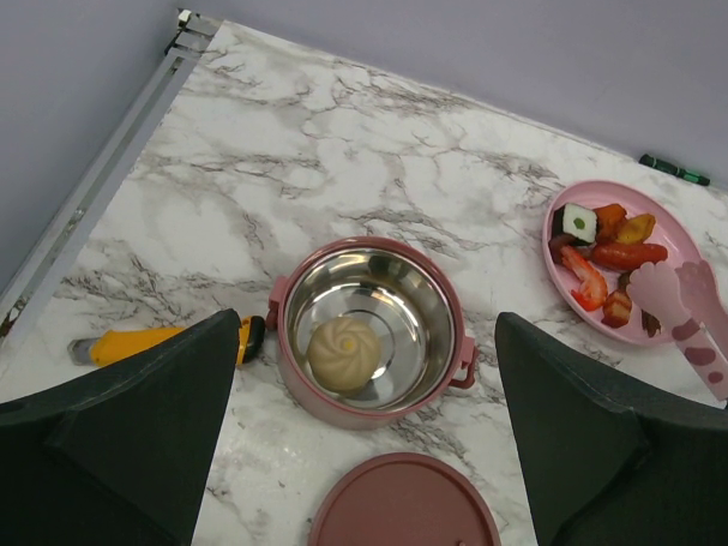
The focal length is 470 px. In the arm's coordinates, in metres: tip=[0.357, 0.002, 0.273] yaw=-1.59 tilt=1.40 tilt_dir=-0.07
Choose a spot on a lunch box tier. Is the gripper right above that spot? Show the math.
Lunch box tier: pixel (414, 300)
Where the gripper would land: (300, 445)
Gap right in the picture ≈ 0.087 m
Gap up in the picture ≈ 0.120 m
Picture right, in the arm's axes = (cos(yaw), sin(yaw)) = (cos(-1.59), sin(-1.59)) = (-0.019, -1.000)
Picture up, in the arm's axes = (-sin(yaw), cos(yaw)) = (1.000, -0.019)
Move = gap right × picture right + gap up × picture up = 0.087 × (-0.019, -1.000) + 0.120 × (1.000, -0.019) = (0.118, -0.089) m
New position = tip + move = (0.357, 0.002) + (0.118, -0.089) = (0.475, -0.087) m
Distance to move = √(0.118² + (-0.089)²) = 0.148 m
Lined up (within 0.02 m)? 0.148 ≥ 0.02, so no
